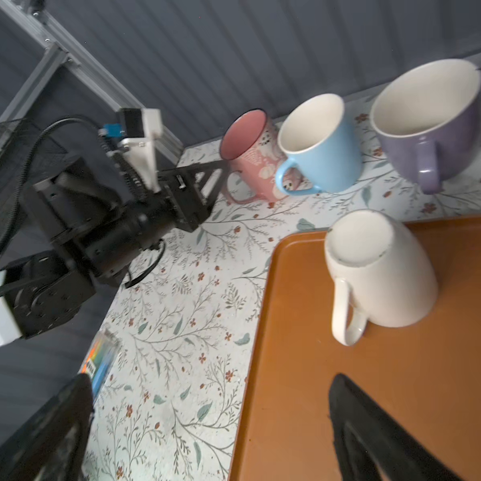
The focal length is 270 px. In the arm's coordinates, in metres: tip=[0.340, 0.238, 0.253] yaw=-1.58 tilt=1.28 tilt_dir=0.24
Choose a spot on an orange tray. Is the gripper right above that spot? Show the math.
Orange tray: pixel (464, 375)
Going straight down, the gripper lands at: (386, 445)
Gap right in the picture ≈ 0.077 m
Gap up in the picture ≈ 0.039 m
Picture right, in the arm's axes = (cos(yaw), sin(yaw)) = (cos(-1.58), sin(-1.58)) = (-0.009, -1.000)
Picture up, in the arm's axes = (-sin(yaw), cos(yaw)) = (1.000, -0.009)
Move = gap right · picture right + gap up · picture up = 0.077 · (-0.009, -1.000) + 0.039 · (1.000, -0.009) = (0.038, -0.077) m
Goal = tip + move = (0.340, 0.238) + (0.038, -0.077) = (0.378, 0.161) m
Length of the move = √(0.038² + (-0.077)²) = 0.086 m
Lined up (within 0.02 m)? 0.086 ≥ 0.02, so no
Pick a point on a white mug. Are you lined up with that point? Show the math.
White mug: pixel (381, 275)
Going straight down, the gripper lands at: (386, 445)
Gap right in the picture ≈ 0.057 m
Gap up in the picture ≈ 0.091 m
Picture right, in the arm's axes = (cos(yaw), sin(yaw)) = (cos(-1.58), sin(-1.58)) = (-0.009, -1.000)
Picture up, in the arm's axes = (-sin(yaw), cos(yaw)) = (1.000, -0.009)
Move = gap right · picture right + gap up · picture up = 0.057 · (-0.009, -1.000) + 0.091 · (1.000, -0.009) = (0.090, -0.058) m
Goal = tip + move = (0.340, 0.238) + (0.090, -0.058) = (0.430, 0.180) m
Length of the move = √(0.090² + (-0.058)²) = 0.107 m
Lined up (within 0.02 m)? 0.107 ≥ 0.02, so no
